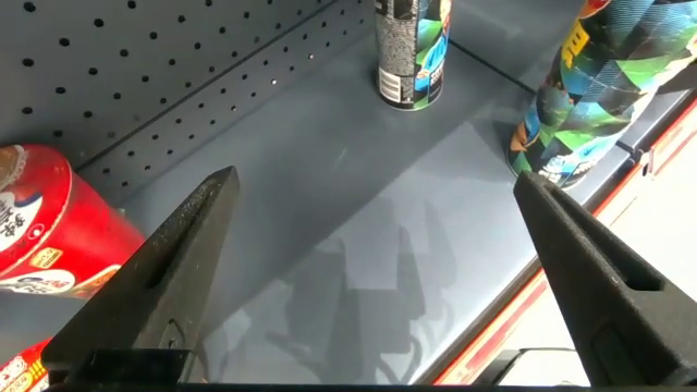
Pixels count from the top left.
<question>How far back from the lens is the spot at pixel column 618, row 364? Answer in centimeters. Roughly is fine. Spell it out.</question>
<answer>eight centimetres</answer>
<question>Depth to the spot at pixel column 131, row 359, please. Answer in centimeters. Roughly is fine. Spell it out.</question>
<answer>six centimetres</answer>
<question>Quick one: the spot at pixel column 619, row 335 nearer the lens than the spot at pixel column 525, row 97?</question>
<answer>yes</answer>
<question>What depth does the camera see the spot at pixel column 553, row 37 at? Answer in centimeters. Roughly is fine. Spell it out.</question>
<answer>thirty-nine centimetres</answer>
